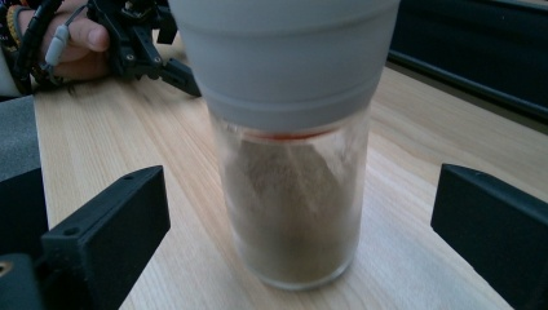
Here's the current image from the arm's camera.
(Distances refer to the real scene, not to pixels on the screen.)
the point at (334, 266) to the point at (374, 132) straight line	0.12 m.
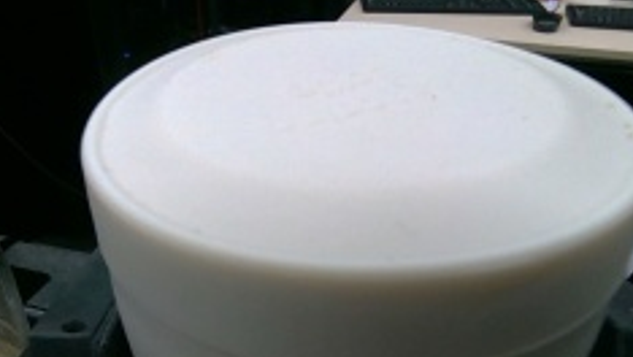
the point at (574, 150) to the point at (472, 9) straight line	1.81 m.
